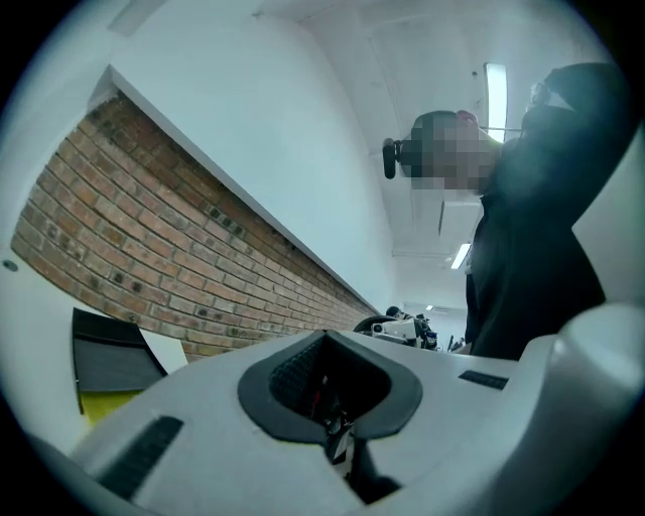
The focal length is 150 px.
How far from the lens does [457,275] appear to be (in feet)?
10.369

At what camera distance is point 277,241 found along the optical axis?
0.895m

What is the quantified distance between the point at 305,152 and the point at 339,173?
42.8 centimetres

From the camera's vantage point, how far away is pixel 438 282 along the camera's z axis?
364.5cm

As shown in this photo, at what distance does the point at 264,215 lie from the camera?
0.698m

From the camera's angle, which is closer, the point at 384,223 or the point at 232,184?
the point at 232,184

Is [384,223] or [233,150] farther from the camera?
[384,223]

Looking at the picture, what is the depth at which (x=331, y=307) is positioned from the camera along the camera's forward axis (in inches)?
58.39

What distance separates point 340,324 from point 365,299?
1.640ft

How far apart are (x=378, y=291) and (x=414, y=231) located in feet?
4.938

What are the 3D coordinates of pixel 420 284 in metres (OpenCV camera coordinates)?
(2.947, 0.849, 4.059)

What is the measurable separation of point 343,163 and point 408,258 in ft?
10.574

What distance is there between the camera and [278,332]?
929 mm

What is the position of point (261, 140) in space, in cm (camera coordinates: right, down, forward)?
(-27.5, -52.7, 56.8)

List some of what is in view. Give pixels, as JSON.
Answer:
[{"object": "black lid", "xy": [109, 355]}]

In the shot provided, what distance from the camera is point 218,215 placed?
0.598 m

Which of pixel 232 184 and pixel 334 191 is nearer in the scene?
pixel 232 184

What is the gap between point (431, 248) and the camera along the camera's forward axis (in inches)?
119.50
